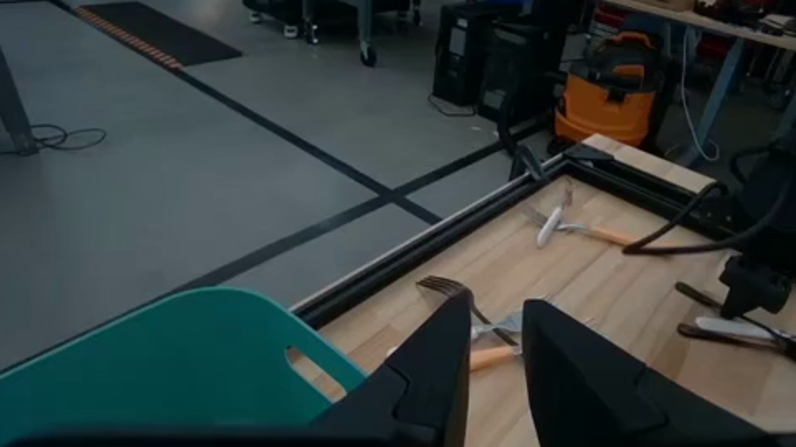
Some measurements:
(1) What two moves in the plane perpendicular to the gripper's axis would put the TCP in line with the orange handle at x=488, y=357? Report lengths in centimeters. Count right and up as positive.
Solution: (1.7, -21.0)
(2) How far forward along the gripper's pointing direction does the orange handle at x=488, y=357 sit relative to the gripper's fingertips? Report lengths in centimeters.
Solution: 31.6
